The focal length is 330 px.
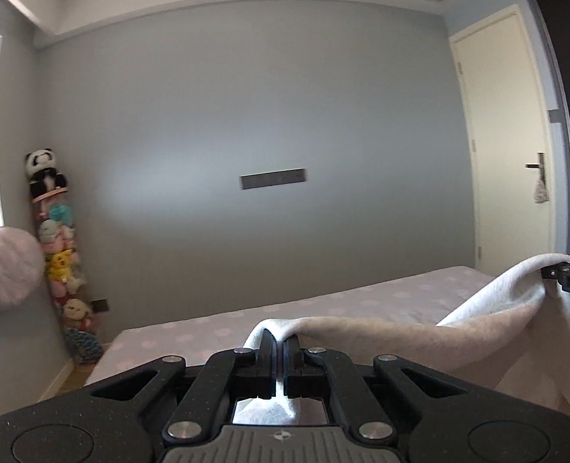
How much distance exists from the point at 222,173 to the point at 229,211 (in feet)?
0.825

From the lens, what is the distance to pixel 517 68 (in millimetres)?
1623

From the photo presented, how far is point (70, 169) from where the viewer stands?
5.961 ft

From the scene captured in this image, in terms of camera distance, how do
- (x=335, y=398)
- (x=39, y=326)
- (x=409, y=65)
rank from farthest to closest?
(x=409, y=65)
(x=39, y=326)
(x=335, y=398)

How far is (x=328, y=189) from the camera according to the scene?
85.52 inches

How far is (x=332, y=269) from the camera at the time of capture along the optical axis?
221.5 cm

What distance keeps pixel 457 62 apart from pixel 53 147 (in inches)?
126.65

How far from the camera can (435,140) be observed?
2288 millimetres

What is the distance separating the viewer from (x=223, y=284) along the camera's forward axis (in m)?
2.088

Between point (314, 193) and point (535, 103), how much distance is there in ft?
5.659

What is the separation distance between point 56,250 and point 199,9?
1.900 metres

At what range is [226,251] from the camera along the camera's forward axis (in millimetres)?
2079

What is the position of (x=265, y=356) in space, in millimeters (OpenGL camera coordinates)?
(-7, -44, -108)

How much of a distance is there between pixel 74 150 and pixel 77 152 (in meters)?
0.033

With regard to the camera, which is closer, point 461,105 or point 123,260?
point 123,260

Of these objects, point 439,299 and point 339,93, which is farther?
point 339,93

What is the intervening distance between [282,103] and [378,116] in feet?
2.336

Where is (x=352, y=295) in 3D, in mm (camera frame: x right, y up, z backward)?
(299, -281, -1379)

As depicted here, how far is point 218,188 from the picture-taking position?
80.37 inches

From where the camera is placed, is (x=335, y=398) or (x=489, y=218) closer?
(x=335, y=398)

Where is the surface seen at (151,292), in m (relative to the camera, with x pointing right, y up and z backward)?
(-0.894, -0.399, -2.011)

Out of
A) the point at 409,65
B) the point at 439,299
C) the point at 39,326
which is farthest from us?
the point at 409,65

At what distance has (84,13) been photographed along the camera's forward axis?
1606 mm
